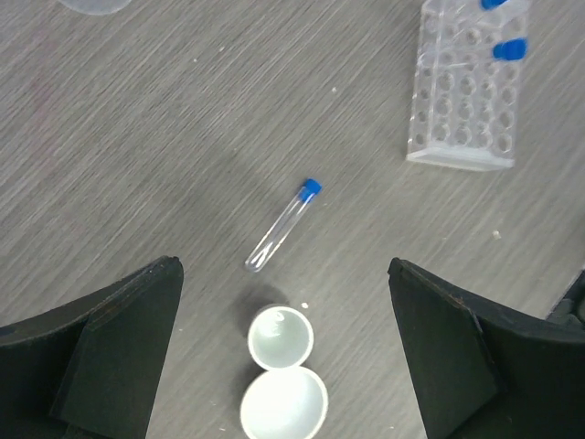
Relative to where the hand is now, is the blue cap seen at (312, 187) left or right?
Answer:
right
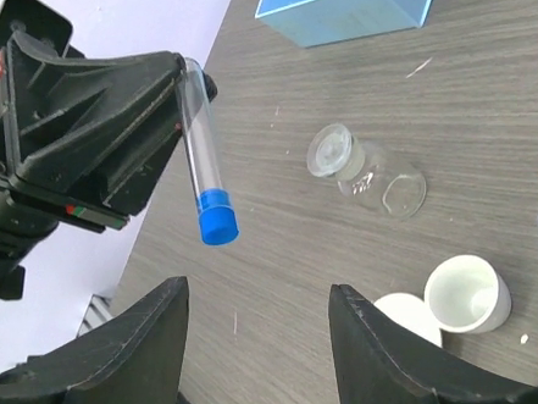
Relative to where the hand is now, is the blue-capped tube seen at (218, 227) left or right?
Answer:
left
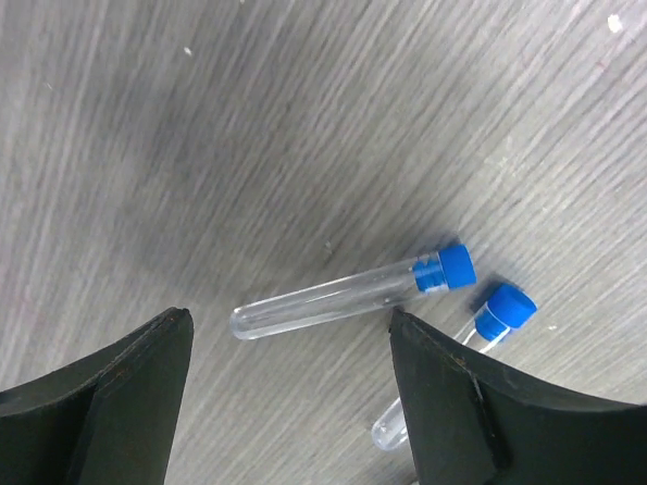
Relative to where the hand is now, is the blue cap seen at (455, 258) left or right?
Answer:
right
